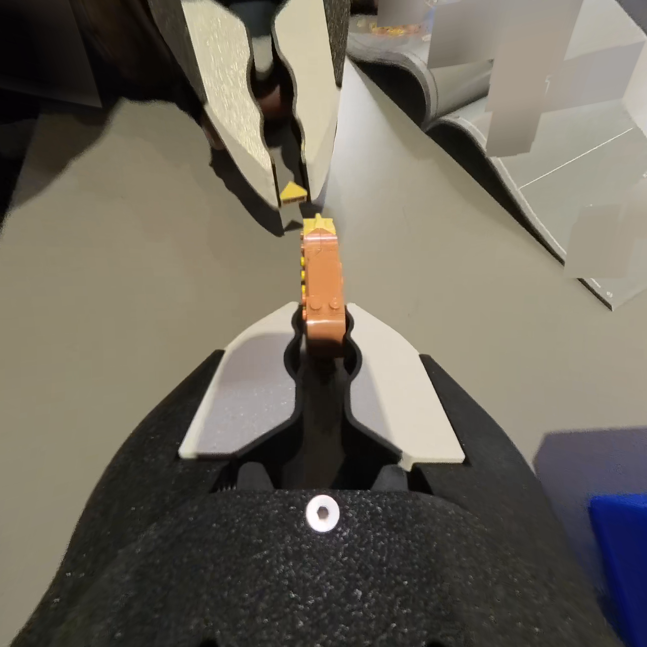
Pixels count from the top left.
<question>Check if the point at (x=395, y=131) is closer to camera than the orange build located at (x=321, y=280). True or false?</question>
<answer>False</answer>
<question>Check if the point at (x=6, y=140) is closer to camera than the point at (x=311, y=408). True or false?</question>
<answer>False</answer>
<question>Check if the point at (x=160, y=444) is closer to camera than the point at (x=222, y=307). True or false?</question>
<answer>True</answer>
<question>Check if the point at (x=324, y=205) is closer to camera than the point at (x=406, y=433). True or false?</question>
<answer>False</answer>
